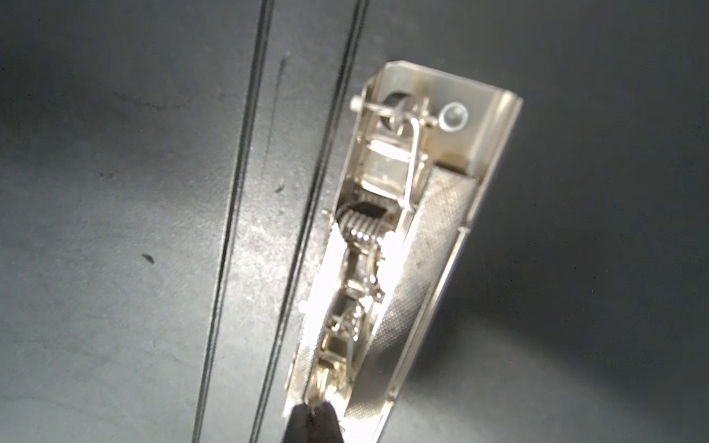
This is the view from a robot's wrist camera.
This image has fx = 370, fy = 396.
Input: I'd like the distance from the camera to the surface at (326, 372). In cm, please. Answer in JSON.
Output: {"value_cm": 9.6}
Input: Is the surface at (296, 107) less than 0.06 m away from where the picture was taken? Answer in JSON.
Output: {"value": false}
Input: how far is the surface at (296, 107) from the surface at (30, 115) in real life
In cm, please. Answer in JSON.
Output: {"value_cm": 8.3}
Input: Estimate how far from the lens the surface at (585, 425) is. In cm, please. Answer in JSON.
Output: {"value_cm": 9.3}
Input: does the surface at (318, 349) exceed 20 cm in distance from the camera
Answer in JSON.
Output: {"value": false}
